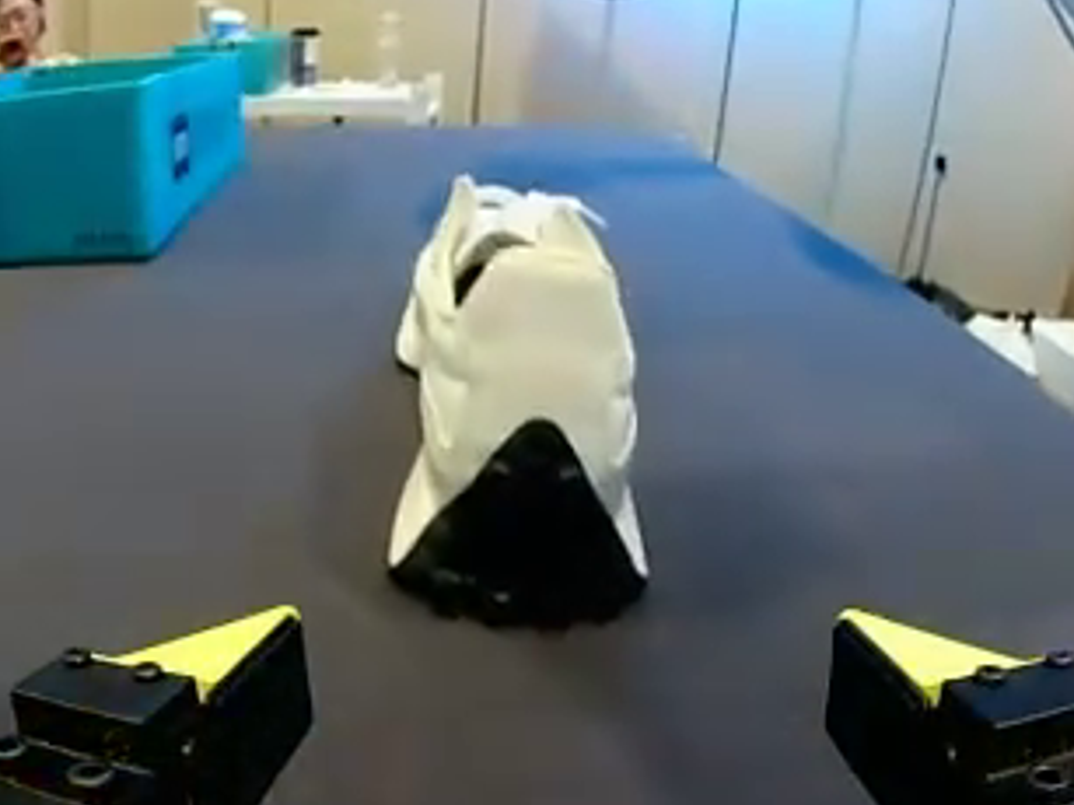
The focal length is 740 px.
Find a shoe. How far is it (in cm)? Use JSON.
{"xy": [505, 379], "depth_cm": 21.2}
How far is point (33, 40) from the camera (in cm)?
159.7
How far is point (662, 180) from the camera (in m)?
0.910
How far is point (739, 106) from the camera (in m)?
2.313
